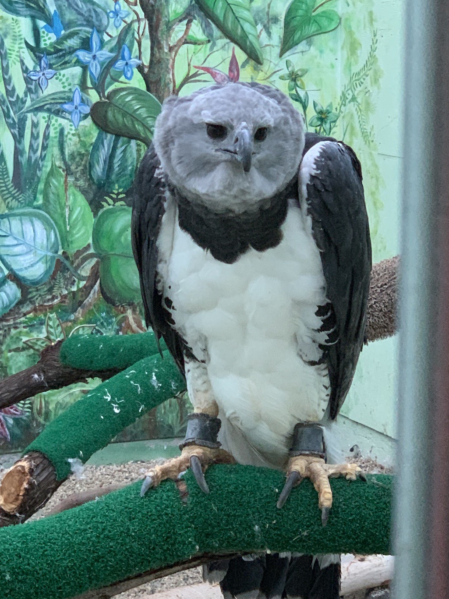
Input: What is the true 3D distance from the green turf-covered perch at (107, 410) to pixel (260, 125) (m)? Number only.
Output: 0.58
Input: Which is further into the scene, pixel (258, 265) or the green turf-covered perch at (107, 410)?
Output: green turf-covered perch at (107, 410)
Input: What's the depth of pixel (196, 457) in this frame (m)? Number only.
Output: 1.26
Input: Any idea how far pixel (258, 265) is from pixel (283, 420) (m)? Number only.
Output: 0.24
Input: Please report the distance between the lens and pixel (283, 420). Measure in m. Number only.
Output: 1.36
